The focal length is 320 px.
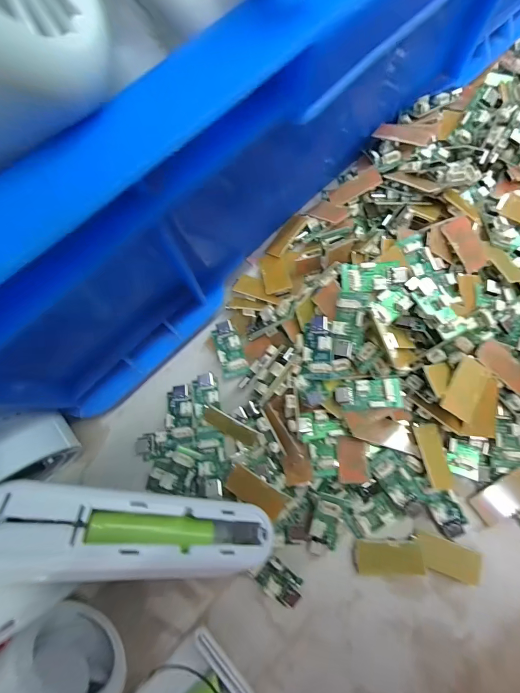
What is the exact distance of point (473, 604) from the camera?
14.9cm

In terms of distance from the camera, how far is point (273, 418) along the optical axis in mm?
165

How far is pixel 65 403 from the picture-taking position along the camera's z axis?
161 millimetres

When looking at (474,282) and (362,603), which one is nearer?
(362,603)

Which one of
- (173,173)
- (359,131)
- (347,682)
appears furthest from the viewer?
(359,131)

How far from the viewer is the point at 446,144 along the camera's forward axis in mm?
197

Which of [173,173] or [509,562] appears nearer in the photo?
[173,173]

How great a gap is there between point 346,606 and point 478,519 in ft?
0.255

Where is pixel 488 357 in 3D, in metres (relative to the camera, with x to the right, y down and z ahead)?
(0.115, 0.005, 0.160)

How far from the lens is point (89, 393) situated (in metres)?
0.164

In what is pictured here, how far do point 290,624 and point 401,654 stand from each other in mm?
52

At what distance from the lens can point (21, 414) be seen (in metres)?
0.145

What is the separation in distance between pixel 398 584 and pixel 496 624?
0.045 meters

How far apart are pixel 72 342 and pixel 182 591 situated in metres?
0.134

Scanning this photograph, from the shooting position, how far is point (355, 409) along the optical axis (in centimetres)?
16.1

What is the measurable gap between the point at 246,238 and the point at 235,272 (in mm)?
21

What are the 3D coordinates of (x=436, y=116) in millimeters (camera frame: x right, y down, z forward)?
(107, -139, 192)

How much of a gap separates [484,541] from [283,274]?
170mm

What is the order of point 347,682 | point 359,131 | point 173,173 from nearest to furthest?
point 173,173
point 347,682
point 359,131

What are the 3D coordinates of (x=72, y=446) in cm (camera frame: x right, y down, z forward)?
(-9.2, 4.9, 15.6)

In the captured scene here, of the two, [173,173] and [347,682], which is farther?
[347,682]

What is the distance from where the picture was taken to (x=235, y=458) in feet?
0.546

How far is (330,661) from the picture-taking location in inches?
5.83
